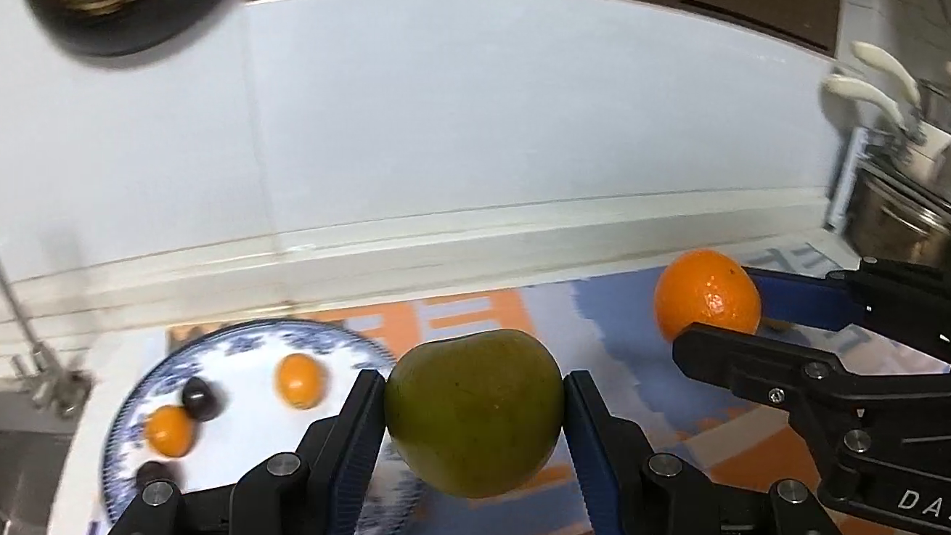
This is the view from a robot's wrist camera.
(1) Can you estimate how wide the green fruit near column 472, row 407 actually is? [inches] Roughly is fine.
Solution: 2
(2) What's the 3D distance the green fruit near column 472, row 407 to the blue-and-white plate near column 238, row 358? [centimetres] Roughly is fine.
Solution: 25
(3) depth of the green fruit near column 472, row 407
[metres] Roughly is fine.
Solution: 0.10
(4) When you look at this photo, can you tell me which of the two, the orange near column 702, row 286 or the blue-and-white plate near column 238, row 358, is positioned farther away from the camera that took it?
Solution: blue-and-white plate
